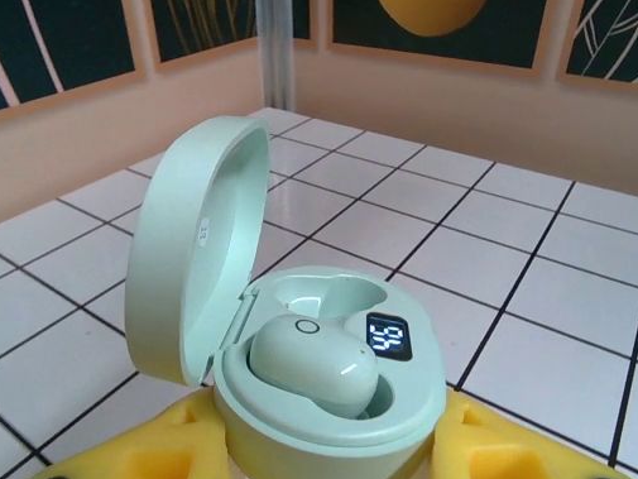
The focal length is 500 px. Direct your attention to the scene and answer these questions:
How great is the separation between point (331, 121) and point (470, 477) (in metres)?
0.830

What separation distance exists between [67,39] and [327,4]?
1.289ft

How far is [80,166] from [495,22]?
567 millimetres

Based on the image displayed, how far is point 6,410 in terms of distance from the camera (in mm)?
337

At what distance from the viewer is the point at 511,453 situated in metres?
0.072

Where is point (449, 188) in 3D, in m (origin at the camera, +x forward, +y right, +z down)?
(0.606, 0.157, -0.061)

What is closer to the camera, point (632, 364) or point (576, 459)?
point (576, 459)

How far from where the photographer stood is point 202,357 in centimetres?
8.7

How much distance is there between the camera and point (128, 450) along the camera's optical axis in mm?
71

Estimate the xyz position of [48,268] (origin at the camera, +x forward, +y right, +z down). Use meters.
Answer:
(0.473, -0.259, 0.028)

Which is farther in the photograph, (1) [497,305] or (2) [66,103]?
(2) [66,103]

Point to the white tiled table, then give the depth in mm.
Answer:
[570, 278], 459 mm

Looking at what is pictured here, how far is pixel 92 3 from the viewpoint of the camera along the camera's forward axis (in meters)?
0.574

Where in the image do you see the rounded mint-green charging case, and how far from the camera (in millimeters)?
(349, 430), 69 millimeters

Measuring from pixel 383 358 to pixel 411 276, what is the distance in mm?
384

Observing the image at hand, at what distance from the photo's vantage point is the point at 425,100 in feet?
2.480

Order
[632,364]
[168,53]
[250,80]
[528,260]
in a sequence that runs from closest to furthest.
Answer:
[632,364]
[528,260]
[168,53]
[250,80]

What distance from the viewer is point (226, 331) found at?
0.092 meters

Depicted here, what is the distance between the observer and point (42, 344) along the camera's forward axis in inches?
15.35
